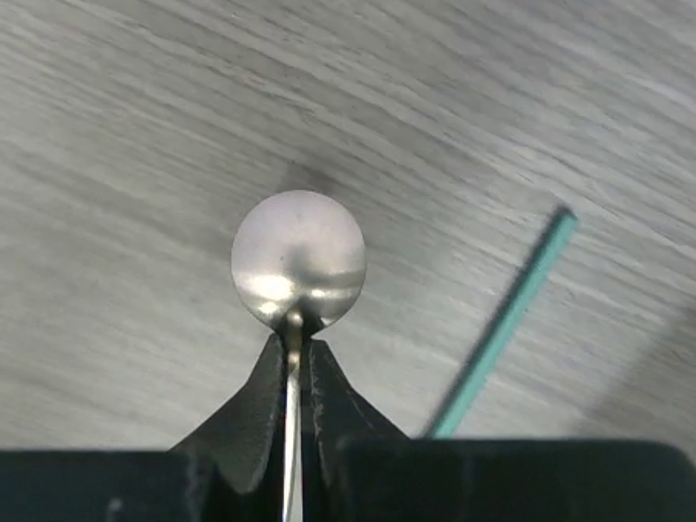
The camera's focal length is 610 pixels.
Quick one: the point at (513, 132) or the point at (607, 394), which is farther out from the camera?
the point at (607, 394)

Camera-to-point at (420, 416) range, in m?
0.184 m

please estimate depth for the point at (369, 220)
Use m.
0.153 m

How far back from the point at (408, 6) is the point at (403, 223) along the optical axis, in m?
0.024 m

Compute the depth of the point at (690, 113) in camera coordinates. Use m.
0.143 m

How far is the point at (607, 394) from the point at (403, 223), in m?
0.085 m

